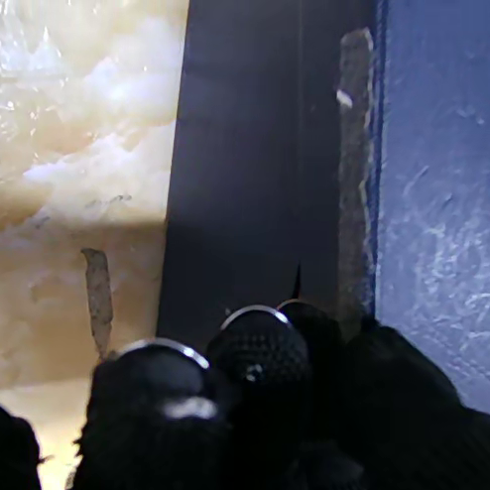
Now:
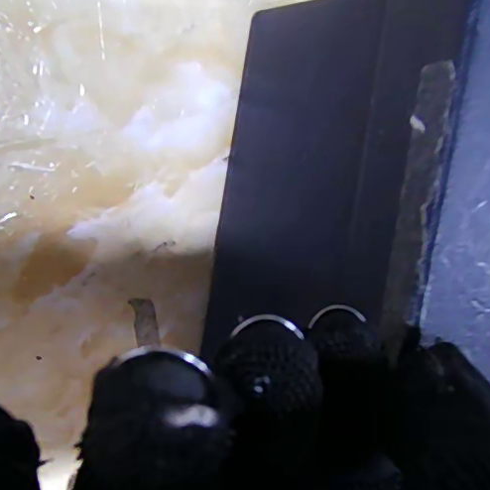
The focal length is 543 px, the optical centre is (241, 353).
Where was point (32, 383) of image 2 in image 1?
out of view
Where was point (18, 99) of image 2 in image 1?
out of view
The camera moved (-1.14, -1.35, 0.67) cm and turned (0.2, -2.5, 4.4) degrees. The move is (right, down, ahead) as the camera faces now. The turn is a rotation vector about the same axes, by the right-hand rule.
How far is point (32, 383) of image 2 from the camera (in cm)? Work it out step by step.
Match in image 1: out of view, so can't triangulate
Depth by eye: about 17.6 cm
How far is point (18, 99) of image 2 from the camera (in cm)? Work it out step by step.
Match in image 1: out of view, so can't triangulate
Depth by eye: about 14.3 cm
